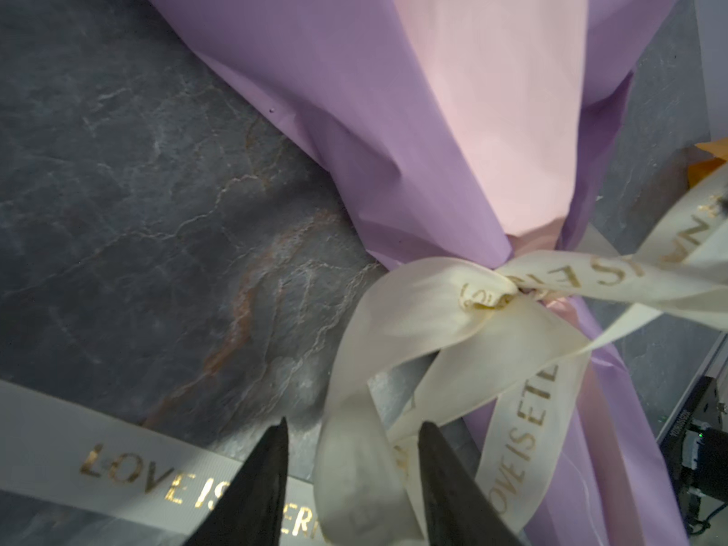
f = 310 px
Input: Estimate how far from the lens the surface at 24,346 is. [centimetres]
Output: 8.7 centimetres
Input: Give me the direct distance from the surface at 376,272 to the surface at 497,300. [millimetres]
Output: 59 millimetres
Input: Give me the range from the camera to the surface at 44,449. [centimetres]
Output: 8.9 centimetres
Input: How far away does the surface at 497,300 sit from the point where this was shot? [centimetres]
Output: 10.8 centimetres
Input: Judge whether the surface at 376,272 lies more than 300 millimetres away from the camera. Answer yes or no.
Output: No
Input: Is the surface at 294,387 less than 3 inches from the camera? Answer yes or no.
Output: No
